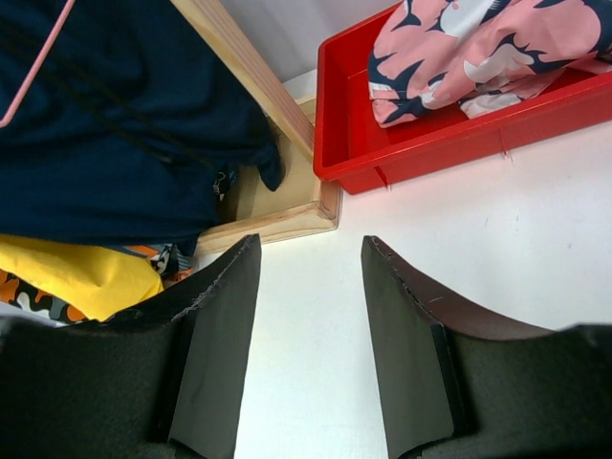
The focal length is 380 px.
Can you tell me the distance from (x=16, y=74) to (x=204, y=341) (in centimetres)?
39.7

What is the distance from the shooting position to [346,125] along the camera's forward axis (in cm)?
58.2

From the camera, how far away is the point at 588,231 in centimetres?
34.5

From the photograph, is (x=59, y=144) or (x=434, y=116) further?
(x=434, y=116)

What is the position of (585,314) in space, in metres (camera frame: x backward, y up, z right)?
(-0.318, -0.091, 0.237)

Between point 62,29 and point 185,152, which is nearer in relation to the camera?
point 62,29

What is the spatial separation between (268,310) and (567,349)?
480mm

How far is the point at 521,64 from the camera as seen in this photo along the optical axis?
39.8 centimetres

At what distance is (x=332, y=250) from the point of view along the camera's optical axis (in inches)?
19.19

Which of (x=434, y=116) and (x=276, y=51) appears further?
(x=276, y=51)

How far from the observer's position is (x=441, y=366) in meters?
0.064

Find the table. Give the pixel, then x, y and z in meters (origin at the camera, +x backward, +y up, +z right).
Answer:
(306, 252), at (-0.507, -0.054, -0.013)

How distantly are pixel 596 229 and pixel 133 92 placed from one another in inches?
19.95

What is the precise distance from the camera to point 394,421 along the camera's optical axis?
9.8 centimetres

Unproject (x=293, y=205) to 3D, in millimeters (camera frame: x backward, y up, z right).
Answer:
(-556, 13, -34)

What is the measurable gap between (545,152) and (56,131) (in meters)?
0.524

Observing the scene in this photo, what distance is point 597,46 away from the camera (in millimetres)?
356

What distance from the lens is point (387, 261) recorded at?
0.112m
